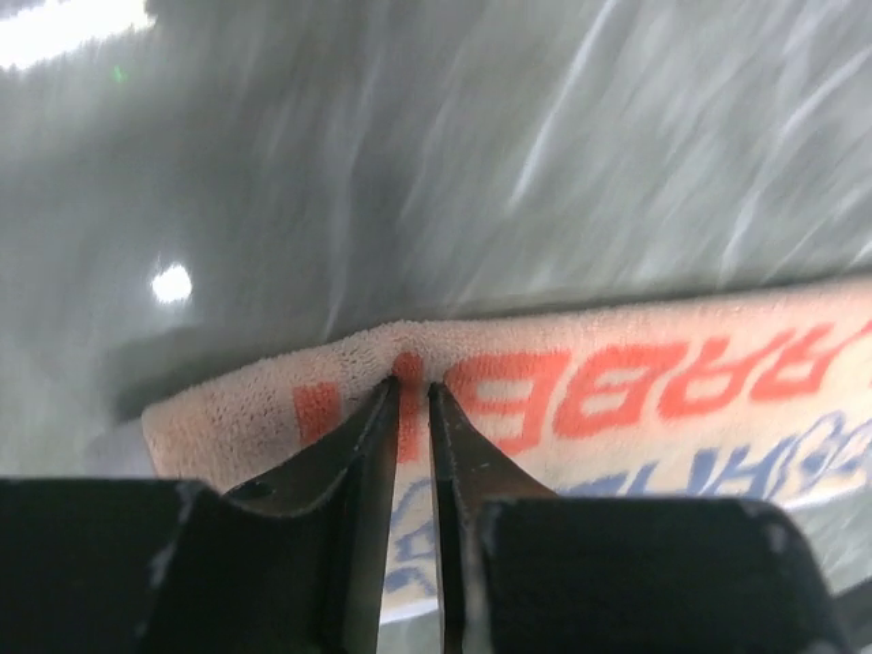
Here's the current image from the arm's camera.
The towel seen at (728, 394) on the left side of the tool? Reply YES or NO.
NO.
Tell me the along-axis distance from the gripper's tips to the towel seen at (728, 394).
1.0 inches.
